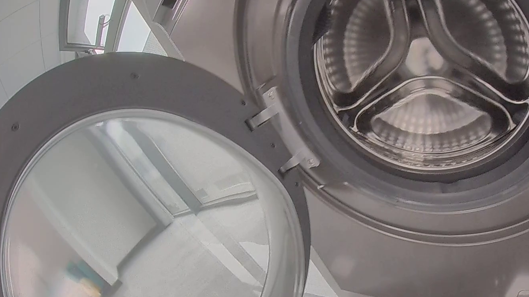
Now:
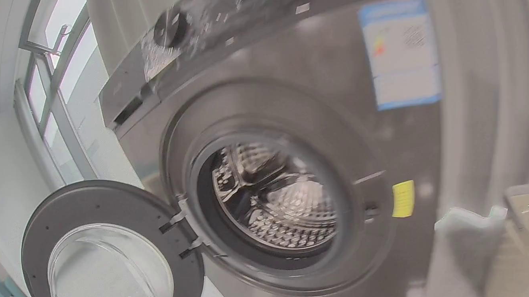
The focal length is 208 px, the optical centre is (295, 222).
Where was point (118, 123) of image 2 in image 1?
[168, 5]
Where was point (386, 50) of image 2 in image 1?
out of view
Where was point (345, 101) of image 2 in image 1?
out of view
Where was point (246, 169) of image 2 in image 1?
[343, 87]
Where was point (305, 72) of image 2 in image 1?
out of view
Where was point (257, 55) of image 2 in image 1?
out of view
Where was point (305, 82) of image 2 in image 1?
out of view
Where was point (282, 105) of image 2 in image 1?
out of view
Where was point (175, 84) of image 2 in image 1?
out of view
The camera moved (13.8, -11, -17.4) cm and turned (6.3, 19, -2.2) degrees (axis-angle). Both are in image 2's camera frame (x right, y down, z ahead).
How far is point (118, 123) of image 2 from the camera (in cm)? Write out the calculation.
Match in image 1: (168, 5)
Lens distortion: too large to triangulate
Depth by eye ≈ 33.6 cm
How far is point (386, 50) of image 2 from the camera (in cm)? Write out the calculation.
Match in image 1: out of view, so can't triangulate
Depth by eye ≈ 16.8 cm
